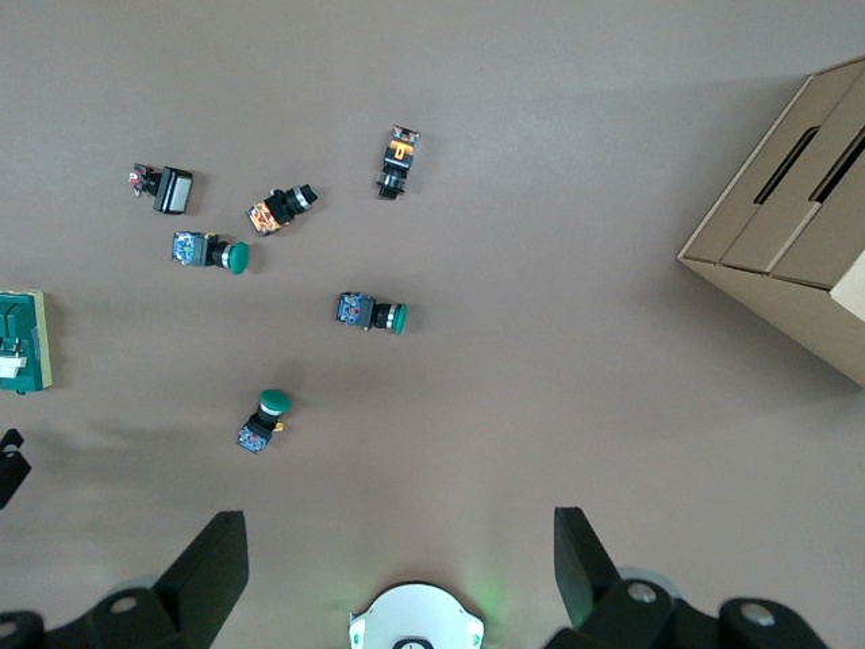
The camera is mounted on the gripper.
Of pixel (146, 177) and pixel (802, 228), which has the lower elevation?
Pixel (146, 177)
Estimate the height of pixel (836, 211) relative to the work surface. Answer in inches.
7.6 inches
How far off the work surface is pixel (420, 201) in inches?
0.0 inches
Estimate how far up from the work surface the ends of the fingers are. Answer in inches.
18.9 inches
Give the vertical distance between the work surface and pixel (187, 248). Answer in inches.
1.2 inches
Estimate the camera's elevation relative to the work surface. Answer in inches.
24.7 inches
